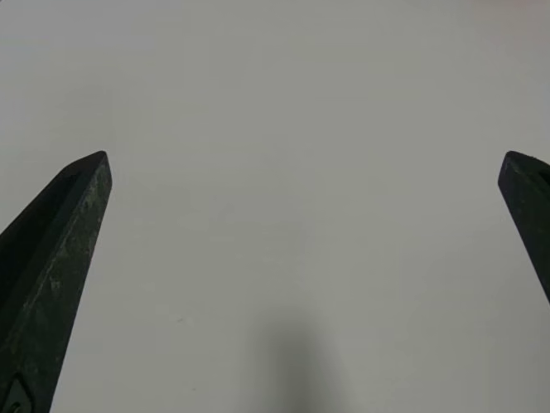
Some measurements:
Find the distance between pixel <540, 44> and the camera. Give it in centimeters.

approx. 40.5cm

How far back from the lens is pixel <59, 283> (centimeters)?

approx. 10.0cm

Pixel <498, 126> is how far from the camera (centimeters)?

approx. 33.3cm

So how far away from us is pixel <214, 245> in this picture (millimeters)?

approx. 267mm

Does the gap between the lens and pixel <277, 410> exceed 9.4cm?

yes

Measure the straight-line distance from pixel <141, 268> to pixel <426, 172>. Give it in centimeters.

approx. 16.4cm

